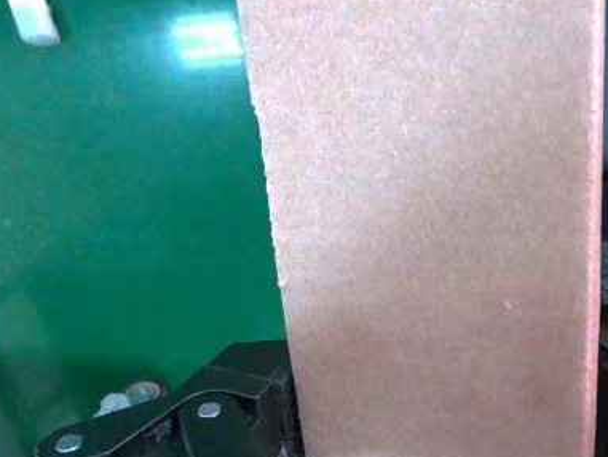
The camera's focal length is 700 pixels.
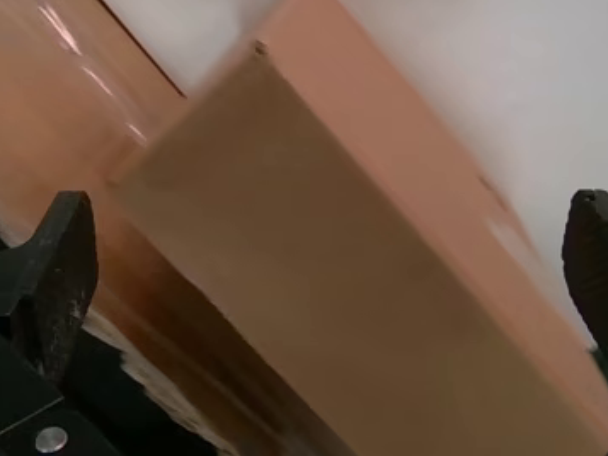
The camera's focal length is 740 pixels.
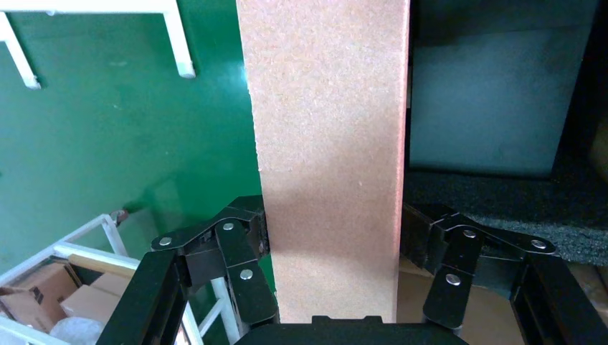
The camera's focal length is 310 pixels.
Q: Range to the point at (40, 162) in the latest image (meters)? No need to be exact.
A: 1.6
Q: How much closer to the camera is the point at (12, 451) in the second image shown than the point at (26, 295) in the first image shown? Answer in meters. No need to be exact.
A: 1.3
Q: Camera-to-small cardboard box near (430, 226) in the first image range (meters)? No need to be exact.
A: 0.1
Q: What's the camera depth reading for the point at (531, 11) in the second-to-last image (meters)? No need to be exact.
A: 0.3
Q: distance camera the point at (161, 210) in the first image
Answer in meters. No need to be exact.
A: 1.2
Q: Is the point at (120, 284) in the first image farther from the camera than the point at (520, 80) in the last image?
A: yes
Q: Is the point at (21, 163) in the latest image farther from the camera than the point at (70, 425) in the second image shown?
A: yes
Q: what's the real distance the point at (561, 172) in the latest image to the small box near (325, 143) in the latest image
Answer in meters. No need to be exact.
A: 0.4
